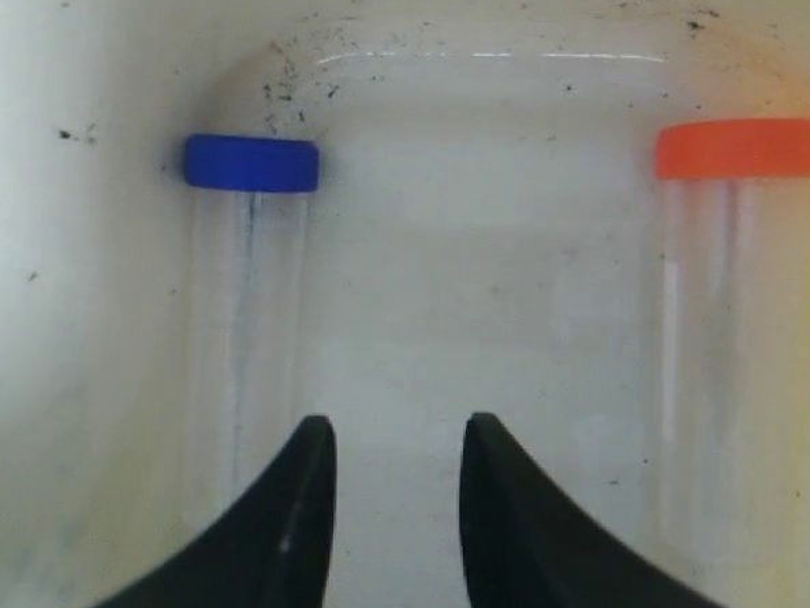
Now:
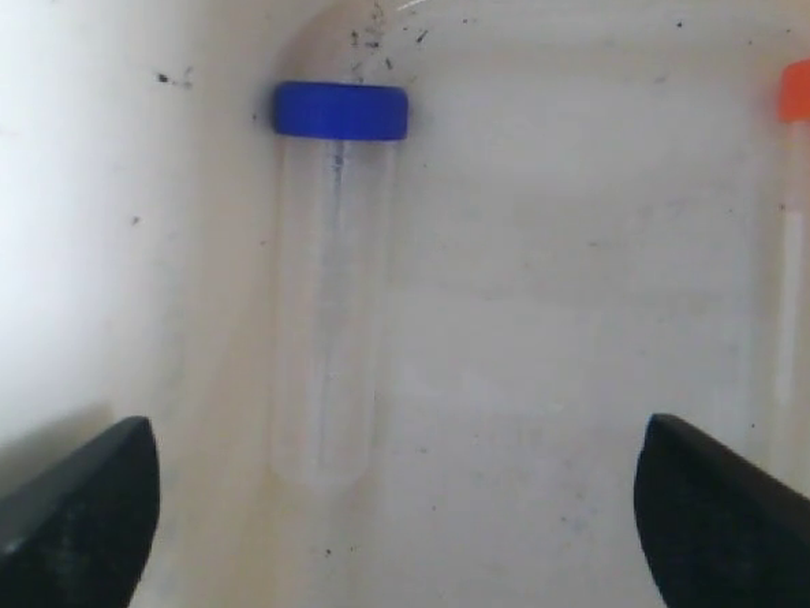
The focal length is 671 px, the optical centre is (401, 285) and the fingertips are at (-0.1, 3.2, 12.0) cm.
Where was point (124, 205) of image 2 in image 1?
[19, 261]
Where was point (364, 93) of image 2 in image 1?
[272, 147]
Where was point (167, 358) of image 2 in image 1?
[64, 414]
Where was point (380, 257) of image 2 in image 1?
[293, 305]
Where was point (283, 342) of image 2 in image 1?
[194, 391]
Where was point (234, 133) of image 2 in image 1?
[142, 185]
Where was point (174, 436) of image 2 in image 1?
[70, 492]
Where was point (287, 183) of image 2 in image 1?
[198, 234]
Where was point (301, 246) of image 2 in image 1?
[212, 295]
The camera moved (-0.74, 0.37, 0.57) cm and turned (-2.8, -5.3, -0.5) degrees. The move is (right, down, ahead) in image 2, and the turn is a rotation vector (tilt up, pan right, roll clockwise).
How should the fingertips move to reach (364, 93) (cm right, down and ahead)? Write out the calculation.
In image 1: (272, 147)
Lens distortion: small
Without the rotation = (272, 147) rotated by (2.8, 5.3, 0.5) degrees = (336, 114)
Shift in x = 336 - 364 = -28 px
Pixels from centre = 336 - 401 = -65 px
Depth = (focal length * move right - pixels from centre * move ahead) / shift = (671 * (-0.74) - (-65) * 0.57) / (-28) = (-496.54 - (-37.05)) / (-28) = -459.49 / (-28) = 16.4 cm
Right of the camera = (x - centre x) * depth / focal length = (364 - 401) * 16.4 / 671 = -0.9 cm
Down from the camera = (y - centre y) * depth / focal length = (93 - 285) * 16.4 / 671 = -4.7 cm
From the fingertips = (right, down, depth) - fingertips = (-0.9, -4.7, 16.4) - (-0.1, 3.2, 12.0) = (-0.8, -7.9, 4.4) cm
Would closing now pinch that exact spot? no
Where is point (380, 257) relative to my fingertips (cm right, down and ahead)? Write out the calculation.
In image 1: (293, 305)
Lens distortion: small
Without the rotation = (293, 305) rotated by (2.8, 5.3, 0.5) degrees = (356, 271)
Shift in x = 356 - 380 = -24 px
Pixels from centre = 356 - 401 = -45 px
Depth = (focal length * move right - pixels from centre * move ahead) / shift = (671 * (-0.74) - (-45) * 0.57) / (-24) = (-496.54 - (-25.65)) / (-24) = -470.89 / (-24) = 19.6 cm
Right of the camera = (x - centre x) * depth / focal length = (380 - 401) * 19.6 / 671 = -0.6 cm
Down from the camera = (y - centre y) * depth / focal length = (257 - 285) * 19.6 / 671 = -0.8 cm
From the fingertips = (right, down, depth) - fingertips = (-0.6, -0.8, 19.6) - (-0.1, 3.2, 12.0) = (-0.5, -4.0, 7.6) cm
Would closing now pinch that exact spot? no
